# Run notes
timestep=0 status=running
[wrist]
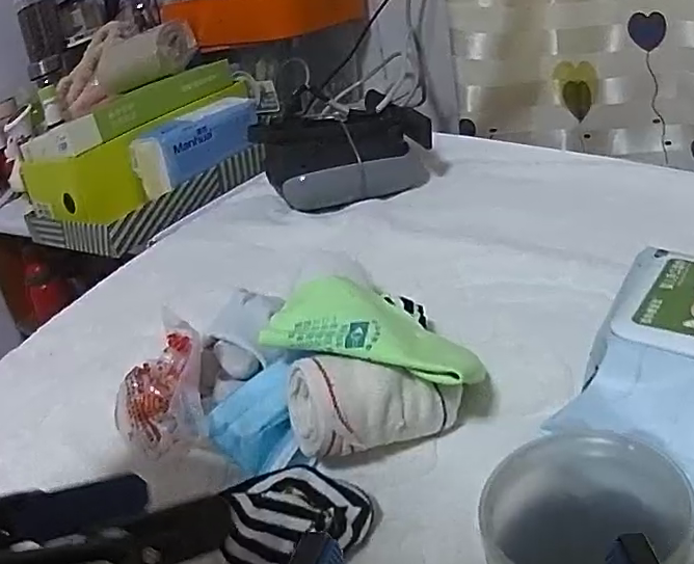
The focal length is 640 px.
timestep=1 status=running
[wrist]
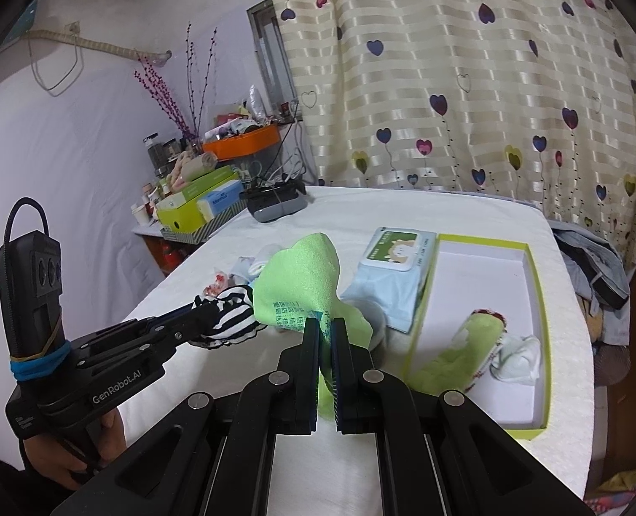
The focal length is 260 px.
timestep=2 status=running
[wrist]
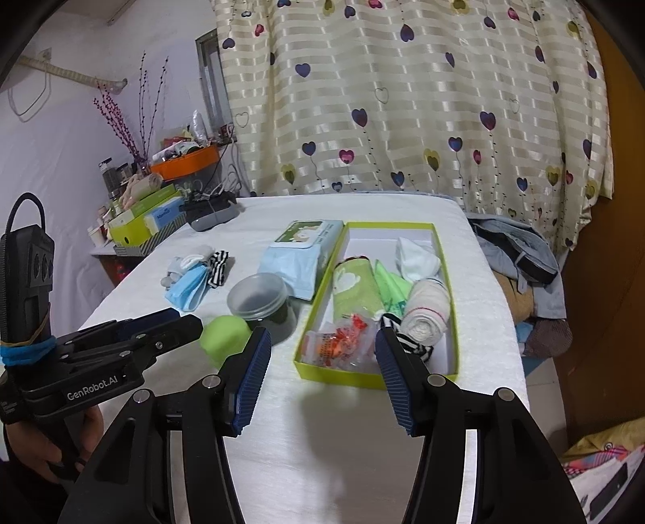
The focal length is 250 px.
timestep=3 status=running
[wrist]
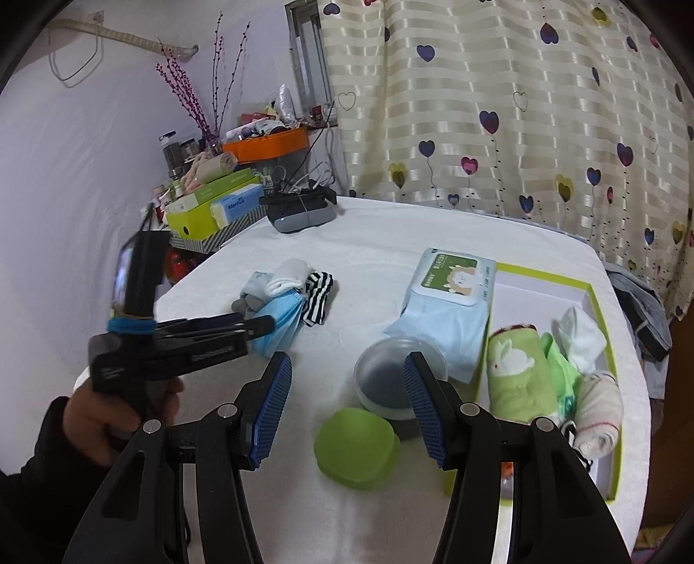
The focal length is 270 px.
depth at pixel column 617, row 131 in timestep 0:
27.2 in
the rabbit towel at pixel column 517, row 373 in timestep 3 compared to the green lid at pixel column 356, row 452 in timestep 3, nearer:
The green lid
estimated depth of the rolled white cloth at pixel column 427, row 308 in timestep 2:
8.3 in
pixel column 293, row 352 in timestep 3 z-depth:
11.5 in
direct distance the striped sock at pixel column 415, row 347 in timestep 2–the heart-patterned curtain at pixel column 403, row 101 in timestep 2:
27.6 in
